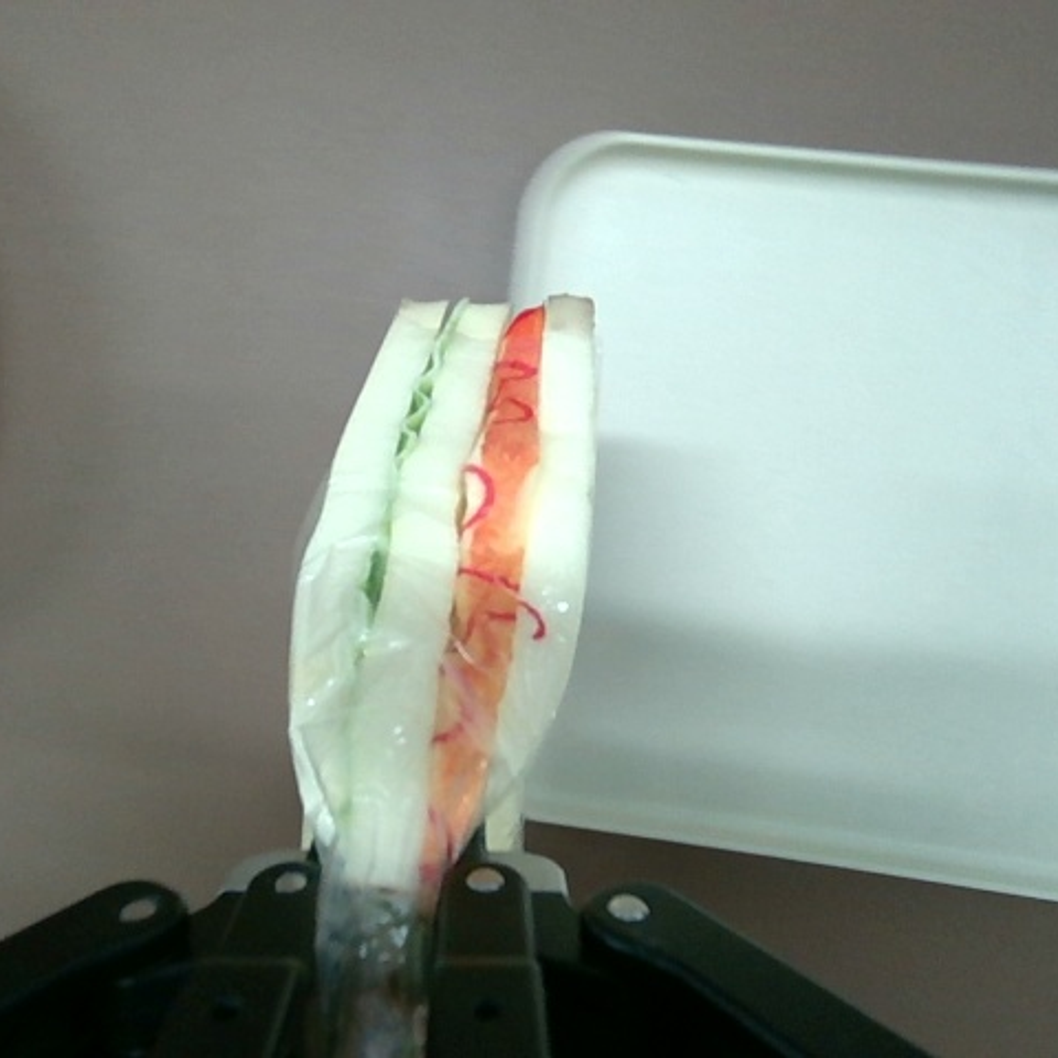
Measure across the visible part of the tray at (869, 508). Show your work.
Real size ≈ 27.0 cm
Edge pixels: (843, 155), (843, 865)
Size in the image = 865 − 155 = 710 px
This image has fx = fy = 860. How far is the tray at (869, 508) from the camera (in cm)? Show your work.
Depth = focal length × real size ÷ size in the image = 860 × 27.0 ÷ 710 = 32.7 cm
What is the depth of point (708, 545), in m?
0.328
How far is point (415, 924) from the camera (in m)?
0.116
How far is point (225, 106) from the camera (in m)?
0.330
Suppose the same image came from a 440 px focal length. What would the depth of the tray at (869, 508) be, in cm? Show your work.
Depth = focal length × real size ÷ size in the image = 440 × 27.0 ÷ 710 = 16.7 cm
